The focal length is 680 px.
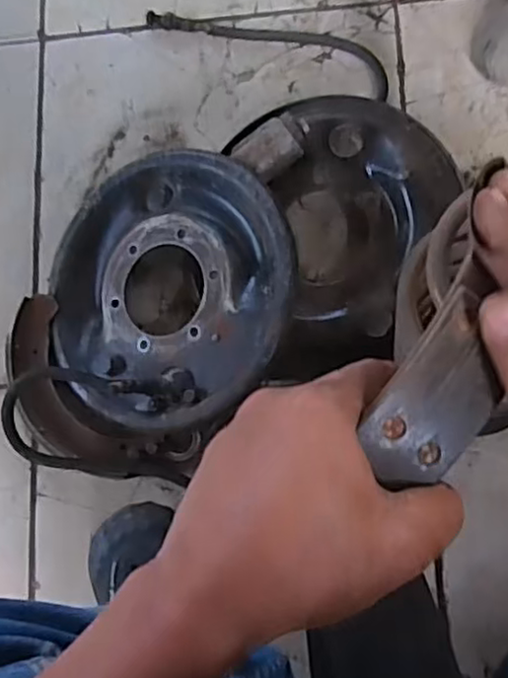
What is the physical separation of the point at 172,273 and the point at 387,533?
52.2cm

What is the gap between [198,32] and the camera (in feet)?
2.50

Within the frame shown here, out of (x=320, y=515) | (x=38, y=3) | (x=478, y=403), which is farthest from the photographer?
(x=38, y=3)

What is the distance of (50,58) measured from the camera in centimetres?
77.7

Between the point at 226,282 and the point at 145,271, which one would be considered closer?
the point at 226,282

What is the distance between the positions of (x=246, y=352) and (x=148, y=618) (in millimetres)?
399

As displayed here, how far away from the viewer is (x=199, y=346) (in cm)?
64.1

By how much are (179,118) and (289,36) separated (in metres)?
0.15

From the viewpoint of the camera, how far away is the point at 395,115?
2.188 feet

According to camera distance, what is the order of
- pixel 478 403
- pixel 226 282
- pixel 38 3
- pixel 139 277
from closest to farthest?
pixel 478 403
pixel 226 282
pixel 139 277
pixel 38 3

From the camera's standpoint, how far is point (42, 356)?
2.294 feet

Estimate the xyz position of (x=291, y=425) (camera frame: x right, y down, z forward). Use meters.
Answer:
(0.013, 0.031, 0.243)

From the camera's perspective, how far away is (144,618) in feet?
0.74

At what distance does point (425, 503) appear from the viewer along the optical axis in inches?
9.76

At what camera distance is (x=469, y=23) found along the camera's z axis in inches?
28.81

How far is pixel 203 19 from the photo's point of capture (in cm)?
76.1

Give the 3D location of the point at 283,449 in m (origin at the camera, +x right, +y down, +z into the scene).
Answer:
(0.010, 0.039, 0.241)

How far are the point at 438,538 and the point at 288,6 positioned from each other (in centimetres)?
67.9

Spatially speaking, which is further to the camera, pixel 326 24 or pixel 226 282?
pixel 326 24

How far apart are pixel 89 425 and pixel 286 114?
1.190 ft

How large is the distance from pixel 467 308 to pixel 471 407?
1.45 inches

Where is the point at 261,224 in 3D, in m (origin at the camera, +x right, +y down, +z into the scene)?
(0.007, -0.105, 0.627)
